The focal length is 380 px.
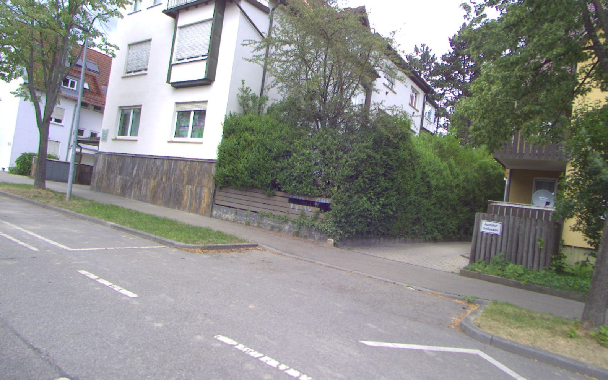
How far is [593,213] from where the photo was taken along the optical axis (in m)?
8.00

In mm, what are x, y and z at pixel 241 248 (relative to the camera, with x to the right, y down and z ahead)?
(-1524, 1379, 9385)

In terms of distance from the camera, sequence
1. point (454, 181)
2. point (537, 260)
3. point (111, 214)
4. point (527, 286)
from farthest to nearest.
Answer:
point (454, 181), point (111, 214), point (537, 260), point (527, 286)

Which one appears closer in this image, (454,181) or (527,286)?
(527,286)

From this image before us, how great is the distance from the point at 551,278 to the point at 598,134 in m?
3.06

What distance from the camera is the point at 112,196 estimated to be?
1840cm

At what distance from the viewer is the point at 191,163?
15.2 metres

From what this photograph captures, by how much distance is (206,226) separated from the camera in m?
11.9

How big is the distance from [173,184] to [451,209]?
14.1m

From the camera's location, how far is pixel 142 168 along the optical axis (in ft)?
57.2

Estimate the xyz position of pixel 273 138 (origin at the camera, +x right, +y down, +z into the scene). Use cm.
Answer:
(-98, -161, 1247)

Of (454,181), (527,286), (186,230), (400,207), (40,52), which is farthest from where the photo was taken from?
(454,181)

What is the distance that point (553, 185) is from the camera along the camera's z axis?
50.3ft

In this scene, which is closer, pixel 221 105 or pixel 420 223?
pixel 221 105

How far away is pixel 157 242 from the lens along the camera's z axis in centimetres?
878

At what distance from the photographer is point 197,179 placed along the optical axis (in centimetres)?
1492

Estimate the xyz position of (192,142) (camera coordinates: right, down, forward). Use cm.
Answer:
(-459, -191, 1588)

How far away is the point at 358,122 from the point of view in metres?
13.0

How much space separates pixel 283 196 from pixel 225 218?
2.71 metres

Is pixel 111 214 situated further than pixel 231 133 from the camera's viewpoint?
No

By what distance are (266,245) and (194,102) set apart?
8430 mm

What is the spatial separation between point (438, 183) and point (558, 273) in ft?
28.6

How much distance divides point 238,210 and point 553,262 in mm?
9556
